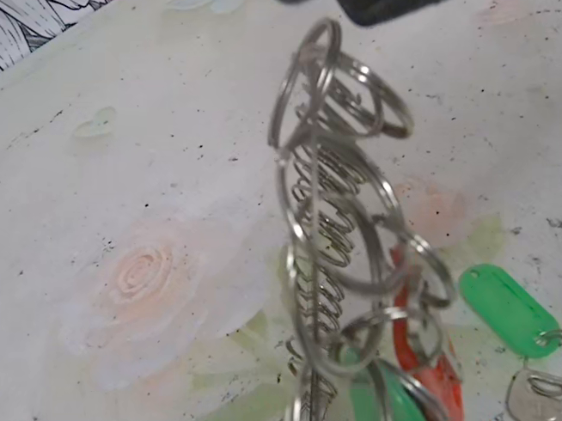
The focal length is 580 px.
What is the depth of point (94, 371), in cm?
27.8
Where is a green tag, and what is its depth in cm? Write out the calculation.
Pixel: (491, 290)
Opposite edges: (468, 268), (551, 352)
Size in pixels = √((551 - 468)² + (352 - 268)²) = 118 px
Actual size ≈ 4.8 cm
Distance from the camera = focal length × actual size / size in pixels = 580 × 4.8 / 118 = 23.6 cm
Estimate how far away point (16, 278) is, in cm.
33.7
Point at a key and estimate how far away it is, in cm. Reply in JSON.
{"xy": [548, 416], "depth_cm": 21.1}
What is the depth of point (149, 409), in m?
0.257
